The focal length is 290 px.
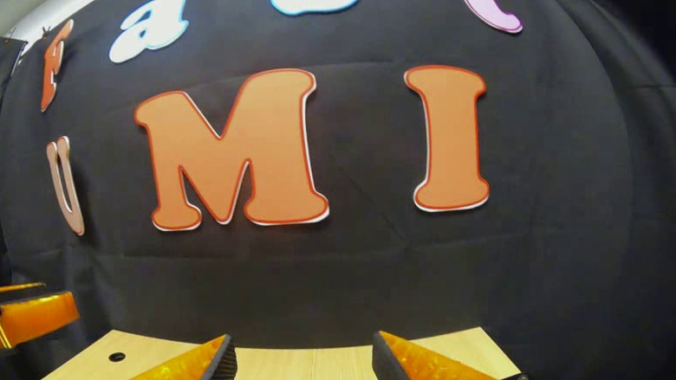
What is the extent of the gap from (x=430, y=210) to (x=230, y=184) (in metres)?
0.381

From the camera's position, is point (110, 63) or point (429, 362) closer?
point (429, 362)

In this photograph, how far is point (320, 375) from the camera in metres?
0.483

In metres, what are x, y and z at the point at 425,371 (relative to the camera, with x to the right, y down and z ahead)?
(0.044, 0.089, 0.095)

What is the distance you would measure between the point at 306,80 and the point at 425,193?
0.316 meters

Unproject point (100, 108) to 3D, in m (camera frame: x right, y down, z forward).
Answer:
(-0.529, -0.241, 0.444)

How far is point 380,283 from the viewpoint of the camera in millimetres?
548

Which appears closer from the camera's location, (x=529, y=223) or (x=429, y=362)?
(x=429, y=362)

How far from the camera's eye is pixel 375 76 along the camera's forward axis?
1.548ft

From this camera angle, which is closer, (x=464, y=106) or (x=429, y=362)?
(x=429, y=362)

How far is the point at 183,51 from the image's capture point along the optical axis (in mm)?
451

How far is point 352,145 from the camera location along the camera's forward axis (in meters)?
0.489

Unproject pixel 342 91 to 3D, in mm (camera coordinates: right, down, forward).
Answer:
(14, -201, 472)

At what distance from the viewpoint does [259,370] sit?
0.493 meters

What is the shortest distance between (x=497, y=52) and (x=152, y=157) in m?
0.785

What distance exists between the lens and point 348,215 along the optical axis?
51.2 cm

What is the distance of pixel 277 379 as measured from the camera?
1.520 feet

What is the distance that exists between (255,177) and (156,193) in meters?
0.224

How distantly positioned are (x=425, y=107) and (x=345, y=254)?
35.1 cm

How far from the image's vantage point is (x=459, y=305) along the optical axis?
23.07 inches

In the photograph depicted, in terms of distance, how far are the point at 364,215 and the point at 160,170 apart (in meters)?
0.416
